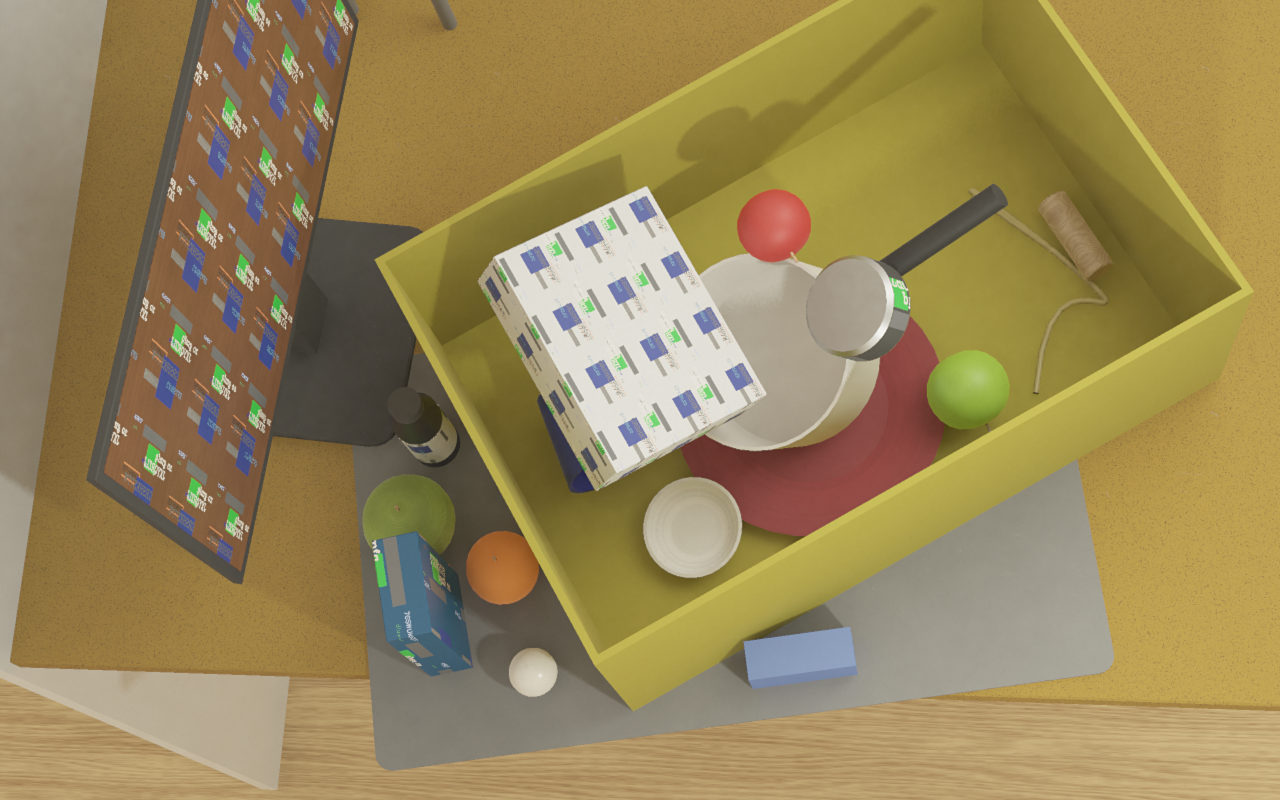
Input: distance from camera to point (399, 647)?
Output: ~1.78 m
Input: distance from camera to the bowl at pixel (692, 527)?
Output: ~1.90 m
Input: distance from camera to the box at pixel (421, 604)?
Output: ~1.76 m
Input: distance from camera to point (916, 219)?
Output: ~1.97 m
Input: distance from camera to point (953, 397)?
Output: ~1.84 m
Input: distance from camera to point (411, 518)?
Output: ~1.87 m
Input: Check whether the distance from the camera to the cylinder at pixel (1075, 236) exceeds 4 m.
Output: No
